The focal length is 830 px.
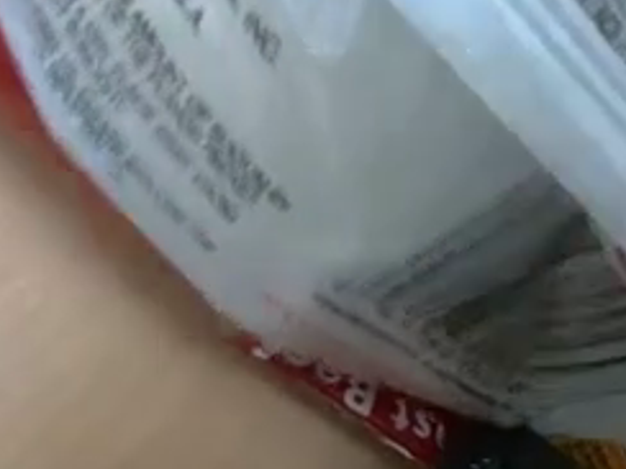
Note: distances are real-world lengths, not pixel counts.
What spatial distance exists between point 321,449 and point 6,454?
0.033 m

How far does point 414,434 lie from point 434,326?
0.049 feet

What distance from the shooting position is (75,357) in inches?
3.55

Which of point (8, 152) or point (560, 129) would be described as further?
point (8, 152)

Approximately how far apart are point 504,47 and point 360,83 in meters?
0.015

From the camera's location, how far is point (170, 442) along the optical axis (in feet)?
0.296

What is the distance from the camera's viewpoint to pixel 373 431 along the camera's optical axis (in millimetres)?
96

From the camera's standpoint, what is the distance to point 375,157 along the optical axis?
0.077 metres

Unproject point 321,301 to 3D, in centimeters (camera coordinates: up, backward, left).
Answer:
(-0.7, -8.6, -0.1)

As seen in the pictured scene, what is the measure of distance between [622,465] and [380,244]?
41 millimetres

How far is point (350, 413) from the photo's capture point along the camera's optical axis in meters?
0.096

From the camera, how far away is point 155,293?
0.310ft

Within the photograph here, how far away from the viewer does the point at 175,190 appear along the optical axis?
86mm

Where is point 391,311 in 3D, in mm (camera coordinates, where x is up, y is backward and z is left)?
(-8, -87, -8)

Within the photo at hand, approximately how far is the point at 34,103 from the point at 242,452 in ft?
0.140

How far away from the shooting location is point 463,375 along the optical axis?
0.305ft

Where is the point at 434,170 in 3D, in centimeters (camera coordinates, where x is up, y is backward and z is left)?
(0.6, -7.6, -1.1)

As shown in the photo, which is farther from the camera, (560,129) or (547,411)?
(547,411)

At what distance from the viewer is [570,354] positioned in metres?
0.088

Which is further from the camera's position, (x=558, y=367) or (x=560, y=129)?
(x=558, y=367)
